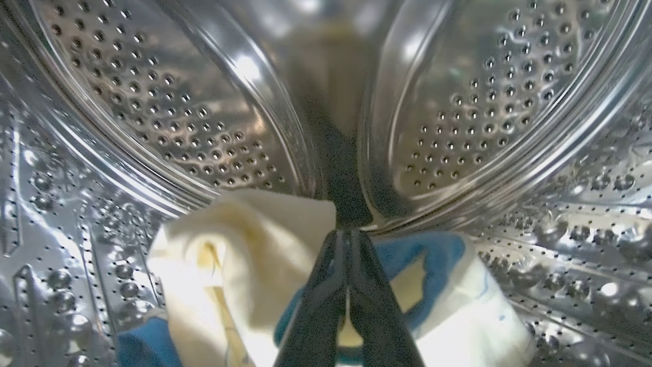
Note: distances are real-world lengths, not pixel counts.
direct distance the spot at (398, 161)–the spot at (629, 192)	0.150 meters
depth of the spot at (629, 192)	0.173 meters
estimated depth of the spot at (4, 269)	0.183 meters
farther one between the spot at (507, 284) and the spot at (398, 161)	the spot at (398, 161)
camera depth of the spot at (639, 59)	0.179 meters
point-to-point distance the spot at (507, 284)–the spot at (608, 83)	0.147 meters
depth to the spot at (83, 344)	0.187 meters
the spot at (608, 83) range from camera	0.194 meters
